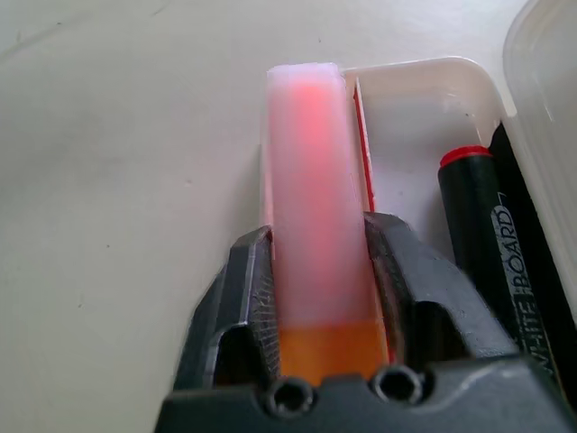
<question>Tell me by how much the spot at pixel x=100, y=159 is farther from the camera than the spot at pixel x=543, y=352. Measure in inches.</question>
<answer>2.6 inches.</answer>
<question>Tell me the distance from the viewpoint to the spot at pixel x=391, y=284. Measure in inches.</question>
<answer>2.8 inches.</answer>
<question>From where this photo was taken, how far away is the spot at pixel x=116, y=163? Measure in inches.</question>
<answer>6.0 inches.</answer>
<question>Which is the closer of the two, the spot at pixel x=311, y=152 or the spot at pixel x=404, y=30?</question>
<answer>The spot at pixel x=311, y=152.</answer>
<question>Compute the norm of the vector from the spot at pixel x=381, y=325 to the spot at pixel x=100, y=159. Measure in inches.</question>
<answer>5.3 inches.</answer>
